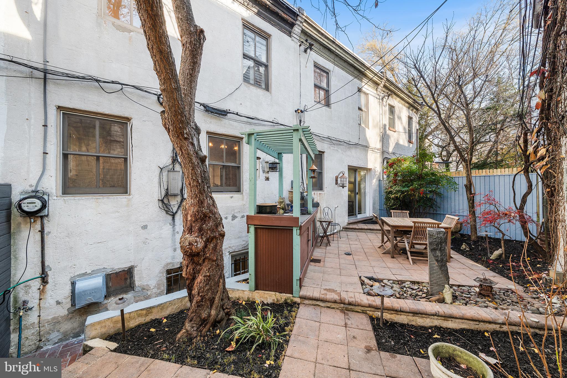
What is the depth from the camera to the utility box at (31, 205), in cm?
274.0
